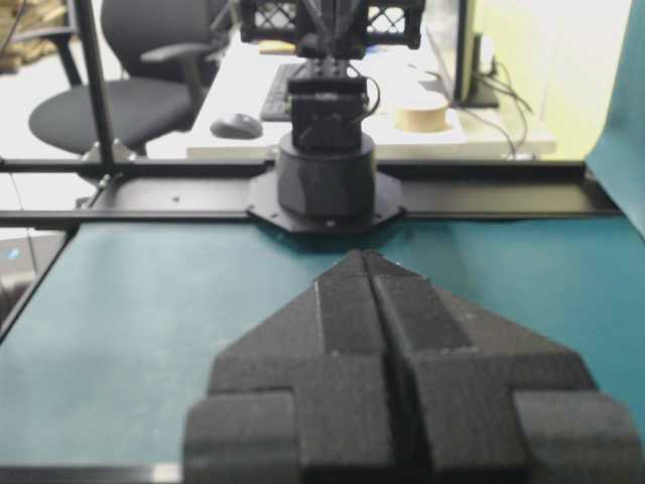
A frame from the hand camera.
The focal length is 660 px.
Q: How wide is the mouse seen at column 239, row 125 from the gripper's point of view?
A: About 3.9 cm
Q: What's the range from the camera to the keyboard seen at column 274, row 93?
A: About 115.6 cm
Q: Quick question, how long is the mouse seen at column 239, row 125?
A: About 8.0 cm
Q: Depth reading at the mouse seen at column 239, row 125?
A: About 98.5 cm
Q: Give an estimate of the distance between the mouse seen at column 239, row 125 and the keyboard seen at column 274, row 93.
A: About 19.7 cm
